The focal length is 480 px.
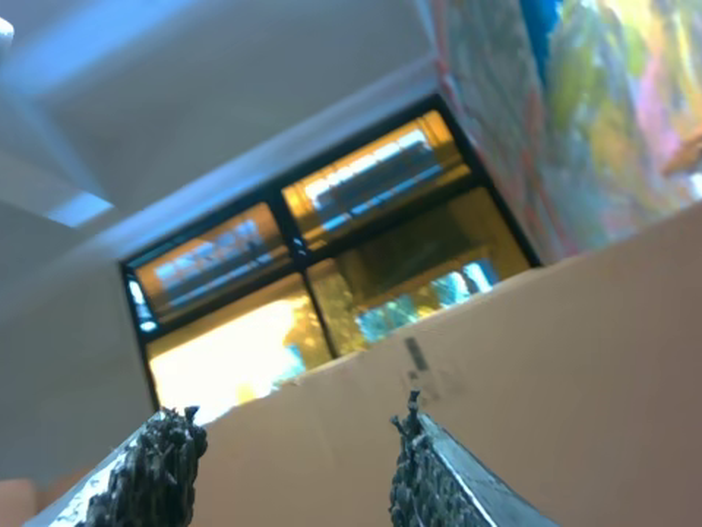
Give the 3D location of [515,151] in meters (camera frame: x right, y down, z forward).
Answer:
(0.676, -0.466, 2.048)

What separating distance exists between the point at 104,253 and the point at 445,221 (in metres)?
2.228

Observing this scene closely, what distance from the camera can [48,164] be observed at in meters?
2.292

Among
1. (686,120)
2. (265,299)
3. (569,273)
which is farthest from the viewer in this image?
(265,299)

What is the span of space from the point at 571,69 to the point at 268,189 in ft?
7.024

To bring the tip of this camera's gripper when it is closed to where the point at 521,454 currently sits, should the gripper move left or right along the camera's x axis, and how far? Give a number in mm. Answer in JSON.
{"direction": "right", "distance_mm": 297}

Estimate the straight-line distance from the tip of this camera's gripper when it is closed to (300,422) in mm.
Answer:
897

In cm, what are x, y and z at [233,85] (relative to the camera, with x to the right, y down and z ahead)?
(-67.8, -101.9, 265.6)

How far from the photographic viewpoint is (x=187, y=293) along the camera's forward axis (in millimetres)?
3168

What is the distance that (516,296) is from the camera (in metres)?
0.896

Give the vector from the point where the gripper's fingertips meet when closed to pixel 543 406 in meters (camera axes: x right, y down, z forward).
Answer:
(0.336, 0.209, 0.753)

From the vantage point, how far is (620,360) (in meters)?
0.835

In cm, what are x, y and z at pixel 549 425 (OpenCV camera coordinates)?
(33.2, 27.3, 83.9)

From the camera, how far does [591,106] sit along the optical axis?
1283mm

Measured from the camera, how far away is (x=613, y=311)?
855 mm

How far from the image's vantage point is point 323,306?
9.644 ft

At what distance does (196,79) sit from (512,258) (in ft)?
6.690

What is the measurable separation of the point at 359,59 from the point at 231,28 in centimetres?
68.8

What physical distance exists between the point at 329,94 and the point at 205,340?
173.7 cm

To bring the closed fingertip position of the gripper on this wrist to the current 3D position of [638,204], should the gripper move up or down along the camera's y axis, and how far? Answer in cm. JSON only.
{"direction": "up", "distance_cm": 18.5}

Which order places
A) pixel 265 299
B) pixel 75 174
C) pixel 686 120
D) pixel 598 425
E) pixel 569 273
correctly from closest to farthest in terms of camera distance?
1. pixel 598 425
2. pixel 569 273
3. pixel 686 120
4. pixel 75 174
5. pixel 265 299

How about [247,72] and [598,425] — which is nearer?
[598,425]

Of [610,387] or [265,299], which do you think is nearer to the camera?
[610,387]

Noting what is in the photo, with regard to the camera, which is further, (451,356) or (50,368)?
(50,368)

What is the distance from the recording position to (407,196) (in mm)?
2932

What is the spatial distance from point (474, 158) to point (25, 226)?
289.5cm

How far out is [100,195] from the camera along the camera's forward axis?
2.651m
